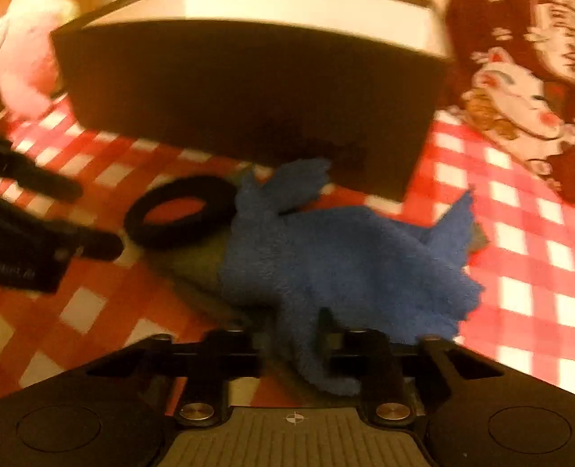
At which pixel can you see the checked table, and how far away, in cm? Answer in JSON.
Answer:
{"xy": [554, 283], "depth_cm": 19.6}

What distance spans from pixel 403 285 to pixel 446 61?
127mm

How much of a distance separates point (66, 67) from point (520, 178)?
455mm

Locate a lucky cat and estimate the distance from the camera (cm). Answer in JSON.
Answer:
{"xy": [517, 91], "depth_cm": 24.9}

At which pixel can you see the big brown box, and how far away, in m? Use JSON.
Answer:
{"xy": [251, 91], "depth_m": 0.210}

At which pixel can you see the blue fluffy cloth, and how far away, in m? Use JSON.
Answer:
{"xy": [353, 257], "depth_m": 0.185}

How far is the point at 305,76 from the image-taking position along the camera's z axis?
189 millimetres

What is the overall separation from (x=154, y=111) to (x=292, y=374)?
0.228 metres

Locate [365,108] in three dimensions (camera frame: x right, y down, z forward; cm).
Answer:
(4.8, -7.7, 19.4)

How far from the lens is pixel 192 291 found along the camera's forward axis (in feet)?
0.613

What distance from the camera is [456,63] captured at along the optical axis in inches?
11.46

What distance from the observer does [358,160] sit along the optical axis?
22.5 centimetres

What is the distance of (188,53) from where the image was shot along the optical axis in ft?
0.654

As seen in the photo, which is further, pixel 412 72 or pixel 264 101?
pixel 264 101

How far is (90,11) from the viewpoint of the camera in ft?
0.811

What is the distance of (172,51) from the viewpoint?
201mm

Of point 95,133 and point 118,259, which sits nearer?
point 118,259

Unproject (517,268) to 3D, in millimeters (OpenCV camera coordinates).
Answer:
(171, 26, 205)

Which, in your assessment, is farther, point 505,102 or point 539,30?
point 505,102

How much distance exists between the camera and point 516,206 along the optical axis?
0.247m

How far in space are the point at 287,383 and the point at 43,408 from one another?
126mm
